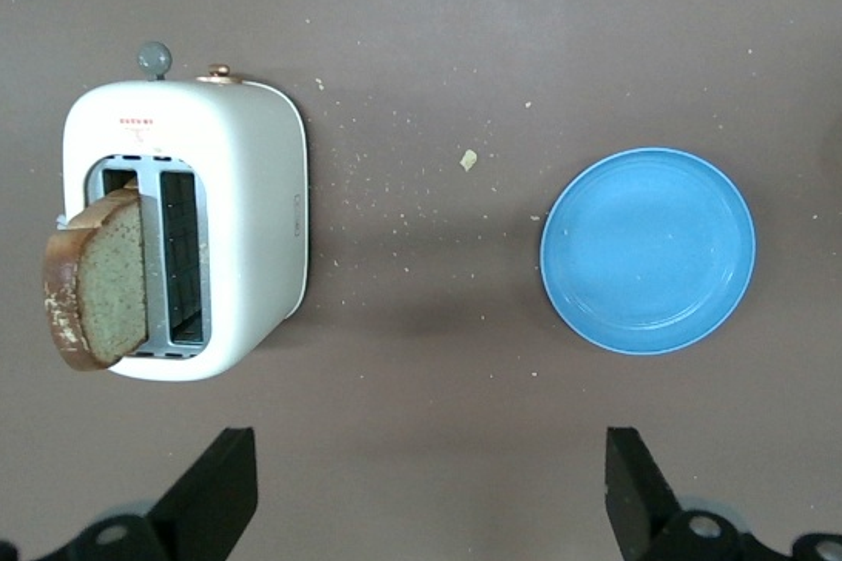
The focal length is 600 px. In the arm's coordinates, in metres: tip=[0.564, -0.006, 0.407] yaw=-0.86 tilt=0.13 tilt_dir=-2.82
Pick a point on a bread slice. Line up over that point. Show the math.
Bread slice: at (93, 258)
Going straight down, the gripper lands at: (482, 187)
Gap right in the picture: about -0.237 m
Gap up in the picture: about -0.006 m
Picture right, in the arm's axes = (cos(yaw), sin(yaw)) = (cos(-0.86), sin(-0.86)) = (0.652, -0.758)
Picture up, in the arm's axes = (-sin(yaw), cos(yaw)) = (0.758, 0.652)
Move = gap right * picture right + gap up * picture up = -0.237 * (0.652, -0.758) + (-0.006) * (0.758, 0.652) = (-0.159, 0.176) m
New position = tip + move = (0.564, -0.006) + (-0.159, 0.176) = (0.405, 0.170) m
Length of the move = sqrt((-0.159)^2 + 0.176^2) = 0.237 m
Lined up already (within 0.02 m)? 0.237 >= 0.02, so no
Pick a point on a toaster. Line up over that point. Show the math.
Toaster: at (213, 153)
Going straight down, the gripper lands at: (482, 187)
Gap right in the picture: about -0.181 m
Gap up in the picture: about 0.053 m
Picture right, in the arm's axes = (cos(yaw), sin(yaw)) = (cos(-0.86), sin(-0.86)) = (0.652, -0.758)
Picture up, in the arm's axes = (-sin(yaw), cos(yaw)) = (0.758, 0.652)
Move = gap right * picture right + gap up * picture up = -0.181 * (0.652, -0.758) + 0.053 * (0.758, 0.652) = (-0.078, 0.172) m
New position = tip + move = (0.564, -0.006) + (-0.078, 0.172) = (0.486, 0.166) m
Length of the move = sqrt((-0.078)^2 + 0.172^2) = 0.189 m
Lined up already (within 0.02 m)? 0.189 >= 0.02, so no
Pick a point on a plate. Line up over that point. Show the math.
Plate: at (648, 247)
Going straight down, the gripper lands at: (482, 187)
Gap right in the picture: about 0.158 m
Gap up in the picture: about -0.059 m
Picture right, in the arm's axes = (cos(yaw), sin(yaw)) = (cos(-0.86), sin(-0.86)) = (0.652, -0.758)
Picture up, in the arm's axes = (-sin(yaw), cos(yaw)) = (0.758, 0.652)
Move = gap right * picture right + gap up * picture up = 0.158 * (0.652, -0.758) + (-0.059) * (0.758, 0.652) = (0.058, -0.158) m
New position = tip + move = (0.564, -0.006) + (0.058, -0.158) = (0.622, -0.164) m
Length of the move = sqrt(0.058^2 + (-0.158)^2) = 0.168 m
Lined up already (within 0.02 m)? 0.168 >= 0.02, so no
